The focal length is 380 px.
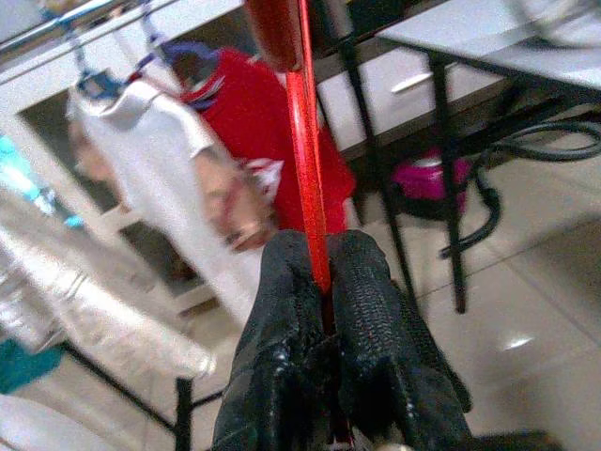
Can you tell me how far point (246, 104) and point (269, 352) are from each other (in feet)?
1.478

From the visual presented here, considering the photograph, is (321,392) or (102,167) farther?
(102,167)

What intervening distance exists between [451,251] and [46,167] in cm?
97.7

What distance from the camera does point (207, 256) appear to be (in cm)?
63.1

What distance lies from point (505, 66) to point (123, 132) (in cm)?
48.9

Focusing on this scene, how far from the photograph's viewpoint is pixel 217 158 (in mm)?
444

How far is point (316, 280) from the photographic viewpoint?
74 millimetres

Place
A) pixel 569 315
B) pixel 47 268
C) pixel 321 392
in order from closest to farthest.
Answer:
pixel 321 392, pixel 47 268, pixel 569 315

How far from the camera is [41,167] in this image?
2.975 ft

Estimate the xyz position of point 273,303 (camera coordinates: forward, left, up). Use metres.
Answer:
(0.067, 0.005, -0.014)

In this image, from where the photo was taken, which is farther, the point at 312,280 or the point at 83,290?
the point at 83,290

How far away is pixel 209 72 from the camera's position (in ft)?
1.577

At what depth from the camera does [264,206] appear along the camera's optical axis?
52.0cm

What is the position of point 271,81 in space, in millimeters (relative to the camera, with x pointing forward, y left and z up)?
(450, 37, 168)

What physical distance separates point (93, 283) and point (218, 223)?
0.187 m

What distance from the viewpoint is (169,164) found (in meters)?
0.504

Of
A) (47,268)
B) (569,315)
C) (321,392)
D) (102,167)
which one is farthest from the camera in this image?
(569,315)

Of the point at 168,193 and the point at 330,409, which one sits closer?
the point at 330,409

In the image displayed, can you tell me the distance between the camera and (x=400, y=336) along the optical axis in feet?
0.201

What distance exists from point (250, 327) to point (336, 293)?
17 mm

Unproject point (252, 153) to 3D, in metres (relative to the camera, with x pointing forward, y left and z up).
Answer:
(0.508, 0.068, 0.092)

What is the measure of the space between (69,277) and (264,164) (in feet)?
0.938

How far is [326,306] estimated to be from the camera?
73 mm
